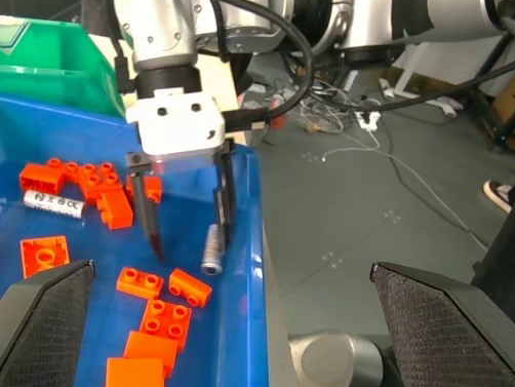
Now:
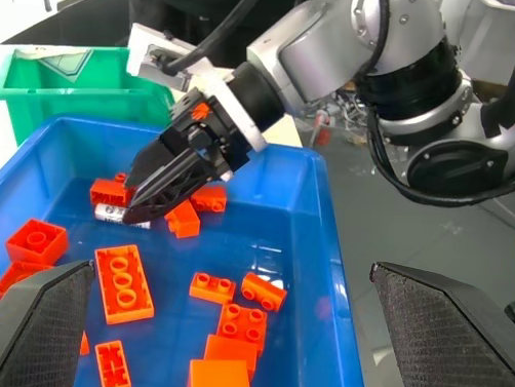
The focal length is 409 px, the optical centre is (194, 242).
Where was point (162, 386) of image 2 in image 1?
[80, 382]
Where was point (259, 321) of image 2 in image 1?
[182, 318]
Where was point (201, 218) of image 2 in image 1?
[135, 209]
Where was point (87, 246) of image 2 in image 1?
[13, 236]
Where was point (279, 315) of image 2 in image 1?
[204, 311]
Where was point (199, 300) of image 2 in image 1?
[125, 295]
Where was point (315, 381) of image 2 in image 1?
[229, 378]
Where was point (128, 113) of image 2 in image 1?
[64, 96]
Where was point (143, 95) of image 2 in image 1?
[80, 78]
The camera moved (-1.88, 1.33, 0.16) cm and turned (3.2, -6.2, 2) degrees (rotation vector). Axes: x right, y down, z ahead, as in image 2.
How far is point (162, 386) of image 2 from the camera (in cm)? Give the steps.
In image 1: (80, 382)
Lens distortion: small
Corrected for the turn = (80, 382) rotated by (-3.2, 6.2, -2) degrees = (130, 408)
Parallax in x = 130 − 162 = -32 px
Pixels from centre = 130 − 194 = -64 px
Depth = (focal length × move right − pixels from centre × move ahead) / parallax = (409 × (-1.88) − (-64) × 0.16) / (-32) = (-768.92 − (-10.24)) / (-32) = -758.68 / (-32) = 23.7 cm
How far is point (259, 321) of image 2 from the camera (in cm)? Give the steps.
In image 1: (182, 318)
Lens distortion: small
Corrected for the turn = (182, 318) rotated by (-3.2, 6.2, -2) degrees = (230, 342)
Parallax in x = 230 − 259 = -29 px
Pixels from centre = 230 − 194 = 36 px
Depth = (focal length × move right − pixels from centre × move ahead) / parallax = (409 × (-1.88) − 36 × 0.16) / (-29) = (-768.92 − 5.76) / (-29) = -774.68 / (-29) = 26.7 cm
